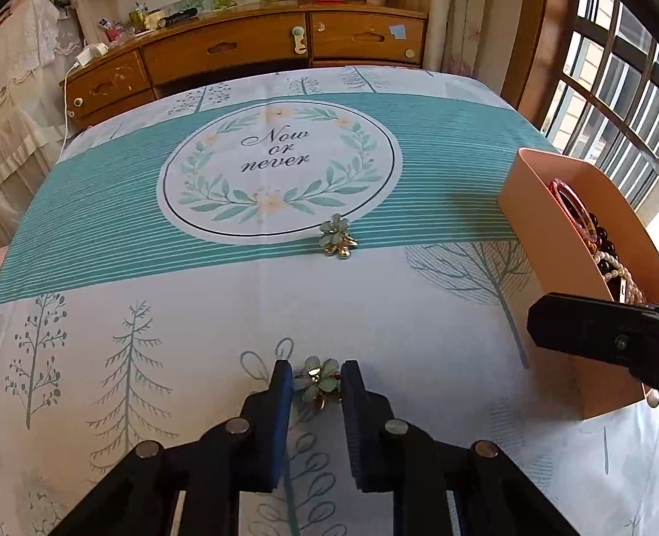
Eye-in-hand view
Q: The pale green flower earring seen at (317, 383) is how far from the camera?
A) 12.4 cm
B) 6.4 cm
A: A) 12.4 cm
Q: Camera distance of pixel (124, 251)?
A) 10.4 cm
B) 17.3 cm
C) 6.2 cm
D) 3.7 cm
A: B) 17.3 cm
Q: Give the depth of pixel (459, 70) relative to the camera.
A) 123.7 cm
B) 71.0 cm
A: B) 71.0 cm
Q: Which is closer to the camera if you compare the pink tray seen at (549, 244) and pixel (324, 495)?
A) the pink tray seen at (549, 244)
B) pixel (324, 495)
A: B) pixel (324, 495)
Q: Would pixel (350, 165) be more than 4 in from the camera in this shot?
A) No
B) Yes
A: B) Yes
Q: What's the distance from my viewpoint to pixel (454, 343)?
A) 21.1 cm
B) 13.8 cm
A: B) 13.8 cm
